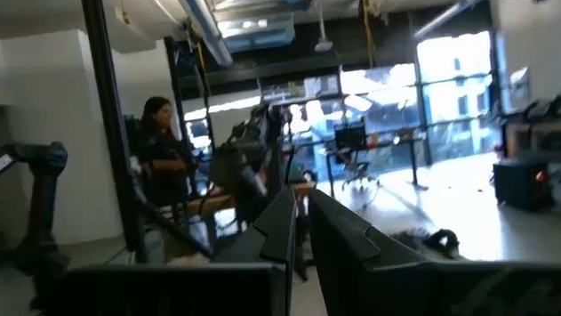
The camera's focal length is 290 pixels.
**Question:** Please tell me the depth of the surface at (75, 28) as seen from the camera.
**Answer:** 139.8 inches

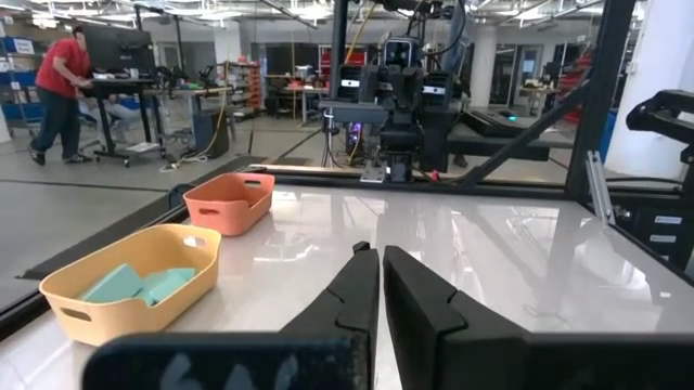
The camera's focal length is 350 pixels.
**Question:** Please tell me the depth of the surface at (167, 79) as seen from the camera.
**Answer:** 135.9 inches

